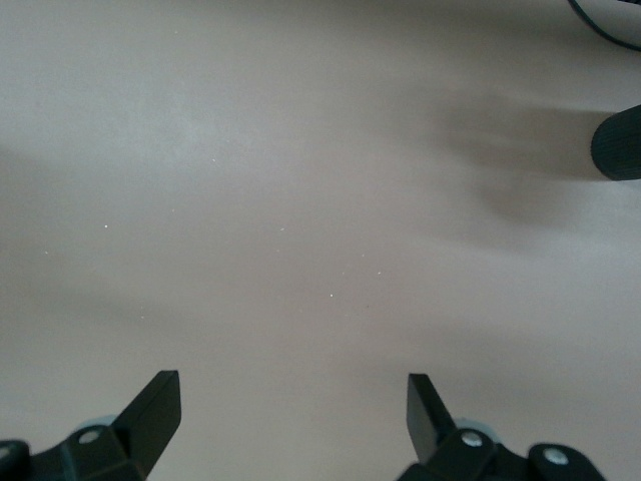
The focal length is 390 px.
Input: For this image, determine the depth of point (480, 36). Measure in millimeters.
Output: approximately 540mm
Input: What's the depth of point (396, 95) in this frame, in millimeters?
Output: approximately 550mm
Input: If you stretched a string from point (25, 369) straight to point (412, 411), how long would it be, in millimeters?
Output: approximately 692mm
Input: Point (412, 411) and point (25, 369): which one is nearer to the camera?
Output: point (412, 411)
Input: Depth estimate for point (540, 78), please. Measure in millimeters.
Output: approximately 541mm
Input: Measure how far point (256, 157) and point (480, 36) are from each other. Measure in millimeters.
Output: approximately 359mm
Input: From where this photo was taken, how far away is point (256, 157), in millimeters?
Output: approximately 564mm
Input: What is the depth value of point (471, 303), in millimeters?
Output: approximately 570mm
